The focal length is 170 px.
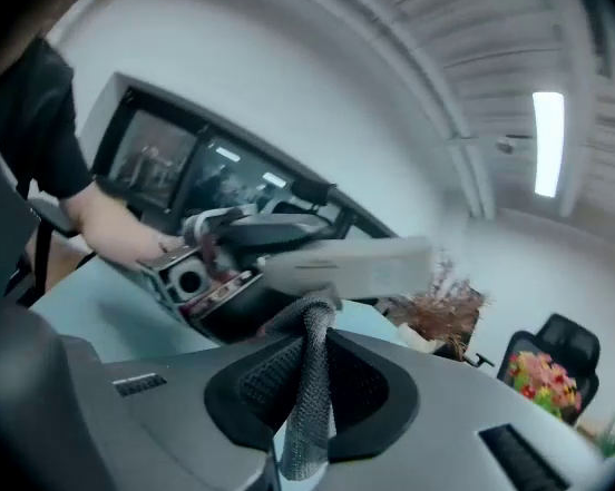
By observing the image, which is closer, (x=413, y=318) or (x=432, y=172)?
(x=413, y=318)

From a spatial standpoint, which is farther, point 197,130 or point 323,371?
point 197,130

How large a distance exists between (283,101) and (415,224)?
2.419 m

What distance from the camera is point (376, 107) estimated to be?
1515 millimetres

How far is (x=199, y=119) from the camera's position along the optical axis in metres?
1.218

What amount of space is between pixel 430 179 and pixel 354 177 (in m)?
1.508

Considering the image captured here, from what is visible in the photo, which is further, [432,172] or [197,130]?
[432,172]

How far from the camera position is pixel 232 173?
155.7 centimetres

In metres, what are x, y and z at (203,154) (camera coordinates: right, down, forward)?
(-1.014, -0.880, 1.379)

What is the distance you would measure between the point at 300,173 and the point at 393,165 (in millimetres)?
1205

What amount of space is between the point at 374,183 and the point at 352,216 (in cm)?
55.5

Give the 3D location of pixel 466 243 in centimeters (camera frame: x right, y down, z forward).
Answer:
(267.6, -3.9, 218.4)

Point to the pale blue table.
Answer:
(85,294)

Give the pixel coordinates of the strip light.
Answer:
(549,143)

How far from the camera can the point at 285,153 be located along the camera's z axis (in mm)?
1416

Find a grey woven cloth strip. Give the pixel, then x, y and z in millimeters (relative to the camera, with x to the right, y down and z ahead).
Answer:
(313,349), at (3, 60, 89)

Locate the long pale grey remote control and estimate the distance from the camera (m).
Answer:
(352, 267), 0.107 m

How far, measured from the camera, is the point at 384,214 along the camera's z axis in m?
2.066

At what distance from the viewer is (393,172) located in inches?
74.57

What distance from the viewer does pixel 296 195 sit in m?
1.200

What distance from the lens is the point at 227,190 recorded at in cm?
161.1
